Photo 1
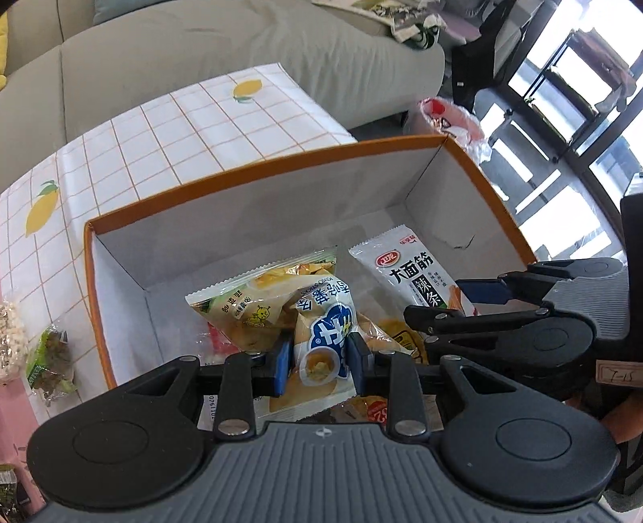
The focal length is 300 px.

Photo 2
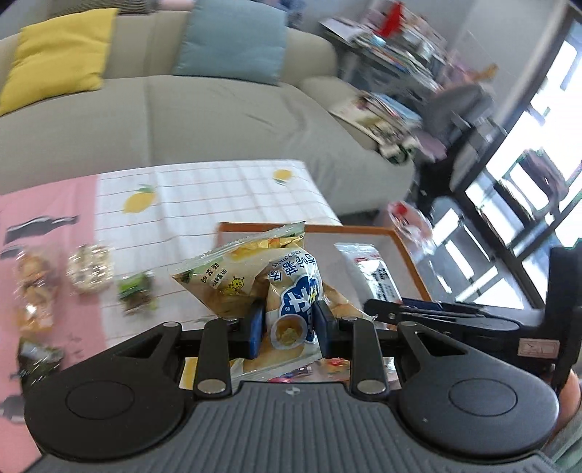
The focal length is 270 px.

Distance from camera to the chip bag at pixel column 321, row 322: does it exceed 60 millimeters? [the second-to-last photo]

yes

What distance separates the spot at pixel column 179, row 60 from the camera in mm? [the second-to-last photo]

About 381 millimeters.

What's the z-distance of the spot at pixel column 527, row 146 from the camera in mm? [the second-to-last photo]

The spot at pixel column 527, row 146 sits about 1466 millimeters away.

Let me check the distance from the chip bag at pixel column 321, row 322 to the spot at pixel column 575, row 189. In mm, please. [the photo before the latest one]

I get 2130 millimeters.

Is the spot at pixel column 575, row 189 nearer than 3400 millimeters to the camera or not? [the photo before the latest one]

yes

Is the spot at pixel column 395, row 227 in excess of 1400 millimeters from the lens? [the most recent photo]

no

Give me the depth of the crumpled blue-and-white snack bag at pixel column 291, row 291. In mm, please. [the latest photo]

Depth: 138 millimeters.

